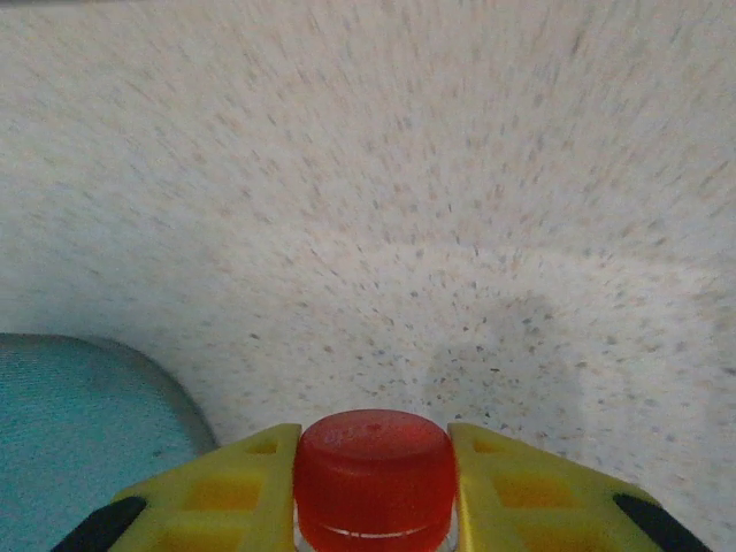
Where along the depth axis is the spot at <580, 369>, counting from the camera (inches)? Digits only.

7

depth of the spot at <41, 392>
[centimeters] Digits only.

17

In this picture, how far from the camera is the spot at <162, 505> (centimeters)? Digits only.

6

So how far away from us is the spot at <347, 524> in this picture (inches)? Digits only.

3

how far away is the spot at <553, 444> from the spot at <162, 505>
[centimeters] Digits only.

16

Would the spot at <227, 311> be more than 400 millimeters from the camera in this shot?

No.

